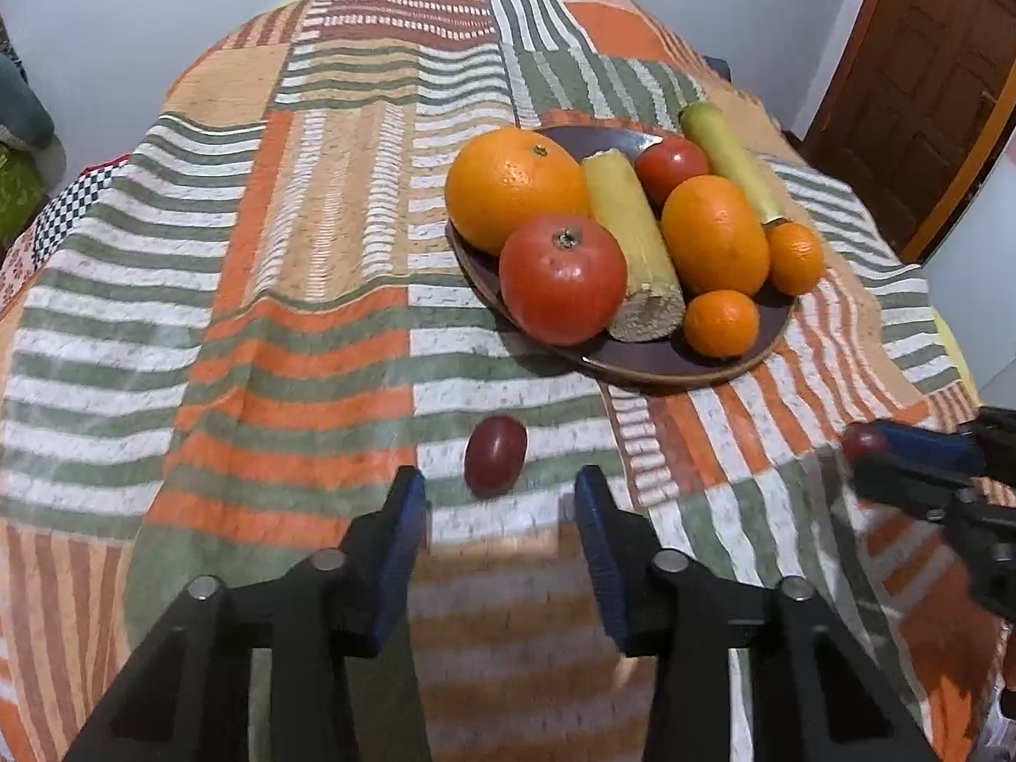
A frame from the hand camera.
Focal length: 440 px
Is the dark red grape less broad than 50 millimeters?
Yep
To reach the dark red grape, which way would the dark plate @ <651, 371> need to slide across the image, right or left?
Left
